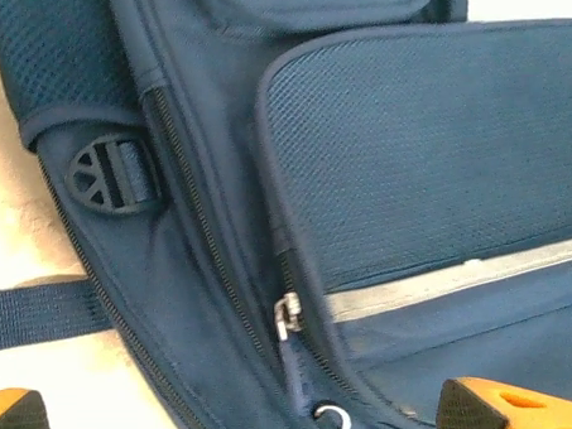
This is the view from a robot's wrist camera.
- please estimate depth for the dark plastic buckle at (105, 173)
(in m)
- 0.178 m
- From this vantage point, how far off is the student bag at (441, 153) in m?
- 0.205 m
- Between point (392, 1) and point (3, 73), which is nearer the lens?
- Point (3, 73)
- From the camera, how far is point (286, 141) in m?
- 0.174 m
- Point (89, 48): less than 0.08 m from camera? Answer yes or no.
- No
- Could you estimate how far point (138, 338) is from the camera in m?
- 0.175 m
- Estimate the camera's range to point (327, 139). (in m)
- 0.182 m
- What's the distance from my viewpoint to point (5, 59) in m?
- 0.171 m
